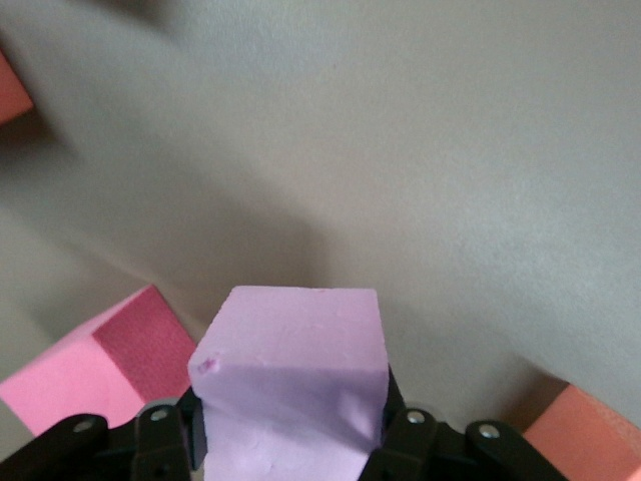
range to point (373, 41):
19 centimetres
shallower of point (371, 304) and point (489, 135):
point (371, 304)
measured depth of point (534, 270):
21 centimetres
